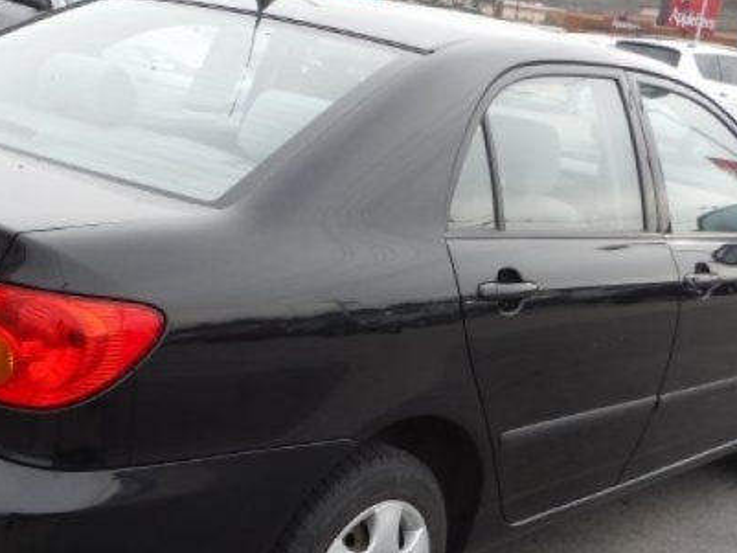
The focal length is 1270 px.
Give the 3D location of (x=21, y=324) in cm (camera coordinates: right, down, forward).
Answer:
(-61, 8, 221)

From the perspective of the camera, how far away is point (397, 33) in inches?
131

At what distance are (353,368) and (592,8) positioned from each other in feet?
221

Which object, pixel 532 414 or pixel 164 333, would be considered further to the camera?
pixel 532 414

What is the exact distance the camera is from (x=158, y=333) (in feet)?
7.49

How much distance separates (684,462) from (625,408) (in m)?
0.67

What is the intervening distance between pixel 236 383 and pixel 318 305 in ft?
0.88

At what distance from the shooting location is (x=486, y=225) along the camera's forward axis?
3106 mm

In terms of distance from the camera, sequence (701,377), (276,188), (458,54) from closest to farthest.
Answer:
(276,188) → (458,54) → (701,377)

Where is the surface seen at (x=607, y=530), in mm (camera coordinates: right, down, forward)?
(818, 873, 4422)

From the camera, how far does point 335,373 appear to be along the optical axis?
262cm

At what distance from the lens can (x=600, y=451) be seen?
3624 millimetres

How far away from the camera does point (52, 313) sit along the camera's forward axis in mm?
2211

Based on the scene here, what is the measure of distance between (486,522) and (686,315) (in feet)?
3.31

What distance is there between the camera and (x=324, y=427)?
2.61m

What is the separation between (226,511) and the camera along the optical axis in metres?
2.44

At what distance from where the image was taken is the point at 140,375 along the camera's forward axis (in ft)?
7.41

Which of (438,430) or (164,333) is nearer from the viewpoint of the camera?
(164,333)

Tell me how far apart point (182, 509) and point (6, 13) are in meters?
10.9

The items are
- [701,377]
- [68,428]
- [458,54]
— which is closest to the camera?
[68,428]

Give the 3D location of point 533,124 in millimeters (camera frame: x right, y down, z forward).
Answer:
(425, -393, 3372)

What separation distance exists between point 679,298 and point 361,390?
1.46 m

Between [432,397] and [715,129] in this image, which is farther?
[715,129]
